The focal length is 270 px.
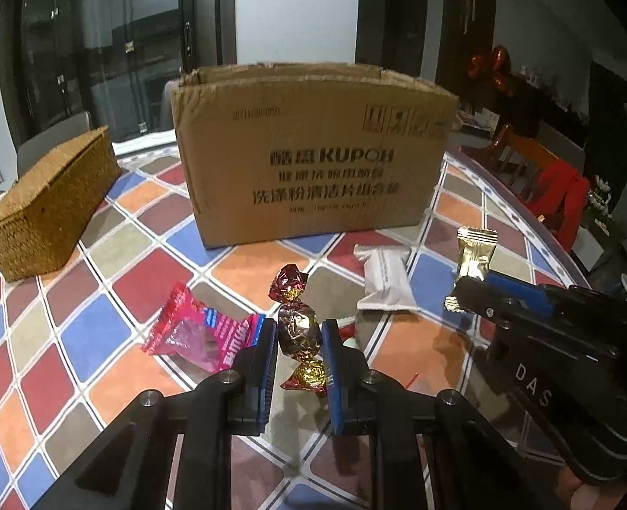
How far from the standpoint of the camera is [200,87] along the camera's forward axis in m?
0.135

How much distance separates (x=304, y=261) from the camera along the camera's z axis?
0.237 meters

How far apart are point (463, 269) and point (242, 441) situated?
0.174 m

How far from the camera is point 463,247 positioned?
15.7 cm

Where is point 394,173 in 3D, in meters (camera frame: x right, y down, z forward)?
(0.073, -0.072, 0.223)

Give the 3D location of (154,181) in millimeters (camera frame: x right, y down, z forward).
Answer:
(-239, -113, 339)

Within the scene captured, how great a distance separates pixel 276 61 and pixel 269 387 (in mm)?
1375

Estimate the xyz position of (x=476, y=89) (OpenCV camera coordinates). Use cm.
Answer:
(161.5, -161.4, 186.1)

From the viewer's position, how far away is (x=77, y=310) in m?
0.174

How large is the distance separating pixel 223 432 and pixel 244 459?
102 millimetres

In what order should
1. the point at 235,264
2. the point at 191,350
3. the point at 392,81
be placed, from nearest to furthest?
the point at 191,350, the point at 235,264, the point at 392,81

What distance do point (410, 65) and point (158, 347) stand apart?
3.163 m

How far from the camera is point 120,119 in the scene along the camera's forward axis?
109.0 cm

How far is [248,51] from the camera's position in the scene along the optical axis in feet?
3.146

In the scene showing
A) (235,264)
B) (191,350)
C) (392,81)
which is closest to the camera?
(191,350)

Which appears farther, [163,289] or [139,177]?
[139,177]

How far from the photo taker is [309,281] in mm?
221

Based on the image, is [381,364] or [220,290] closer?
[381,364]

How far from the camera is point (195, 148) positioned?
16.4 centimetres

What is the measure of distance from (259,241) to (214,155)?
3.85 inches

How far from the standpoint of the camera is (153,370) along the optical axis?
152 millimetres

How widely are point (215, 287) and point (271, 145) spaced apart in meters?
0.122

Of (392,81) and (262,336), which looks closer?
(262,336)
